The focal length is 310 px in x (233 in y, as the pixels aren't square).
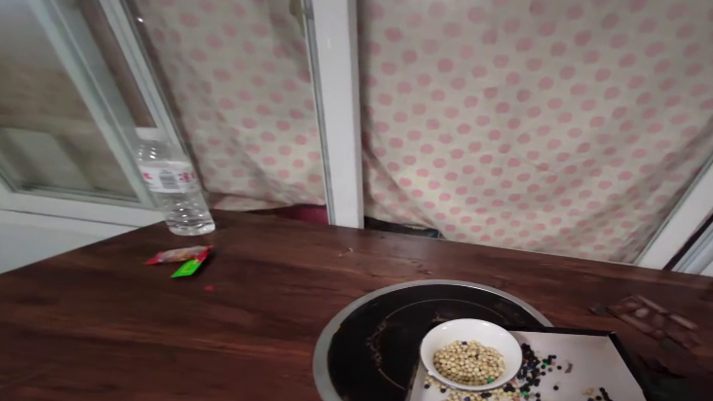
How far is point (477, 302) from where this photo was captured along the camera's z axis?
42.2cm

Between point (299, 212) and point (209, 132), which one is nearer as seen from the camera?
point (209, 132)

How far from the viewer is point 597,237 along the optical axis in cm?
62.6

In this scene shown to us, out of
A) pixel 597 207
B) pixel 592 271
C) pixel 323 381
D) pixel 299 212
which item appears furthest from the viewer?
pixel 299 212

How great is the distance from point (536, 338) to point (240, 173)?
0.788 metres

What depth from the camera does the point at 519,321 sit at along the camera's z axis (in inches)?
14.35

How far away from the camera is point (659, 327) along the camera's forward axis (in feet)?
1.018

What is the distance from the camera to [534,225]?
0.646 metres

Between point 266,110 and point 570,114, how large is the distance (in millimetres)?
583

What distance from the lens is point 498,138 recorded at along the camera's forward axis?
23.49 inches

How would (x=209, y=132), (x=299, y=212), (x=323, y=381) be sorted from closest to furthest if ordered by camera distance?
(x=323, y=381) < (x=209, y=132) < (x=299, y=212)

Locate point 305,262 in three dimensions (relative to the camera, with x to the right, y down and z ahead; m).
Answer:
(-0.084, 0.141, 0.575)

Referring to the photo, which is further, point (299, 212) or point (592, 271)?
point (299, 212)

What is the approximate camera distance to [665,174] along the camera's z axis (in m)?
0.498

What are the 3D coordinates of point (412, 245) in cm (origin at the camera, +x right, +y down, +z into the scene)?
(11.0, 12.2, 65.5)

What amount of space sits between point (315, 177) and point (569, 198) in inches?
22.06

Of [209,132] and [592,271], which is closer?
[592,271]

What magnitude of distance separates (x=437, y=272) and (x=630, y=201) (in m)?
0.493

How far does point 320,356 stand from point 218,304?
0.180 meters

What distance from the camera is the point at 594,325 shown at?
33.1cm

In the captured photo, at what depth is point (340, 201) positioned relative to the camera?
72.3 cm

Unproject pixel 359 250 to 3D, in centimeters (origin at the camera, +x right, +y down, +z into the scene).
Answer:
(0.3, 12.6, 62.5)

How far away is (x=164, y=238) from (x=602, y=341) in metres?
0.750
